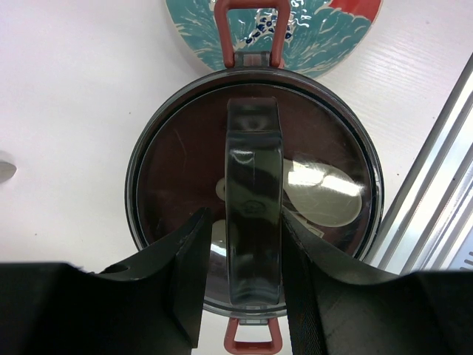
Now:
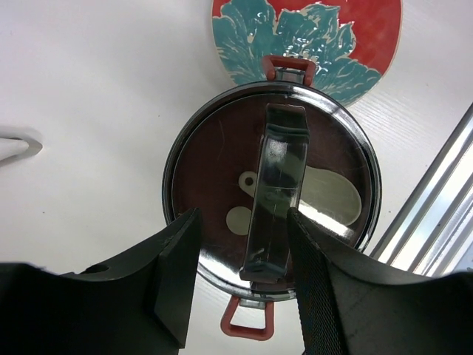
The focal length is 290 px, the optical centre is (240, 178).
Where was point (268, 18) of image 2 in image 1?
out of view
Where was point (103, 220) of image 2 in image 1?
[97, 232]
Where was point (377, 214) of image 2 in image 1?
[381, 206]
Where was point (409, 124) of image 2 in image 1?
[409, 73]
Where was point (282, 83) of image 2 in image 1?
[244, 70]
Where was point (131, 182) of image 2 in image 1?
[117, 189]
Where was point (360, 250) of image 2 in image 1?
[366, 250]
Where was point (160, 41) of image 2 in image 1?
[112, 28]
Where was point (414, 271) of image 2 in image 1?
[430, 232]
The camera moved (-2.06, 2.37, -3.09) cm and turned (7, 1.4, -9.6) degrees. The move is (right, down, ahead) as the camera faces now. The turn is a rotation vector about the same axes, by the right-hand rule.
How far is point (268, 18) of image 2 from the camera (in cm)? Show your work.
Same point in image 1: out of view, so can't triangulate
Depth by eye ≈ 33.6 cm
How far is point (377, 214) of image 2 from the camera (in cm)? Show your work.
Same point in image 1: (381, 206)
Lens distortion: small
Without the rotation = (381, 206) rotated by (-7, -1.4, 9.6) degrees = (366, 265)
Shift in y = 265 − 214 = 51 px
Pixels from centre = 265 − 178 = 87 px
Depth = (focal length × move down − pixels from centre × move ahead) ÷ shift = (290 × 2.37 − 87 × (-3.09)) ÷ 51 = (687.3 − (-268.83)) ÷ 51 = 956.13 ÷ 51 = 18.7 cm
